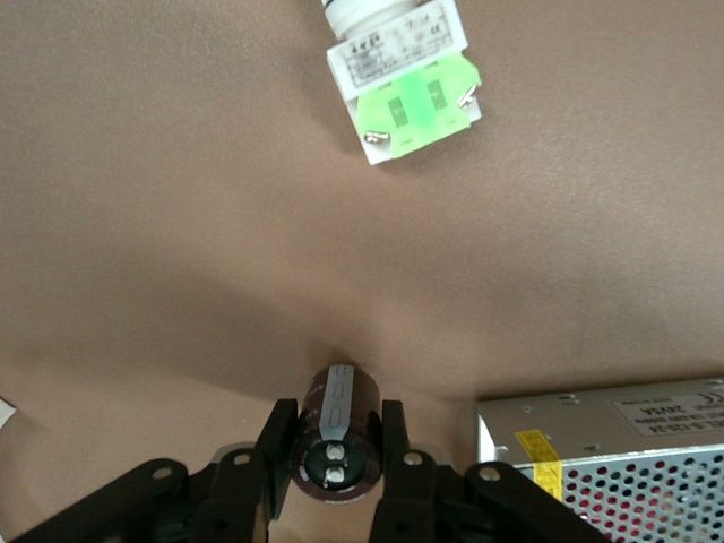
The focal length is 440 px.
The camera is separated from the capacitor at (336, 436) by 137 mm.
Of the spot at pixel (195, 430) and the spot at pixel (109, 51), the one nearer the lens is the spot at pixel (109, 51).
Seen from the camera, the spot at pixel (93, 225) lies at a depth of 158 mm.
From the camera's viewpoint, the closer of the spot at pixel (546, 328) and the spot at pixel (453, 147) is the spot at pixel (453, 147).
The depth of the spot at pixel (522, 146) is 154 mm.
The spot at pixel (546, 328) and the capacitor at (336, 436) are 98 mm apart.
In camera coordinates, the spot at pixel (510, 210) has a depth of 162 mm.
The distance of the spot at pixel (522, 146) from the spot at pixel (109, 51) is about 140 mm.
